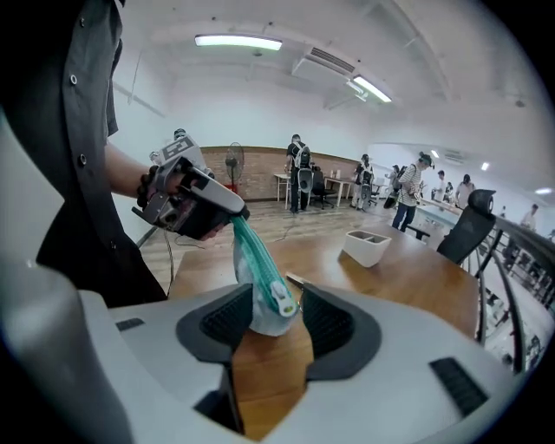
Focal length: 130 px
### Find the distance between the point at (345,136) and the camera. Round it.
It's roughly 125in from the lens.

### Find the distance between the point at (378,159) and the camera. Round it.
It's roughly 143in from the lens.

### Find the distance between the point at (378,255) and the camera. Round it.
It's roughly 12in from the lens.

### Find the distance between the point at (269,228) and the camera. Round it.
It's roughly 85in from the lens.

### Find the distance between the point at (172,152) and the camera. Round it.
It's roughly 6in from the lens.

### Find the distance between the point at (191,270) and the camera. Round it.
It's roughly 12in from the lens.

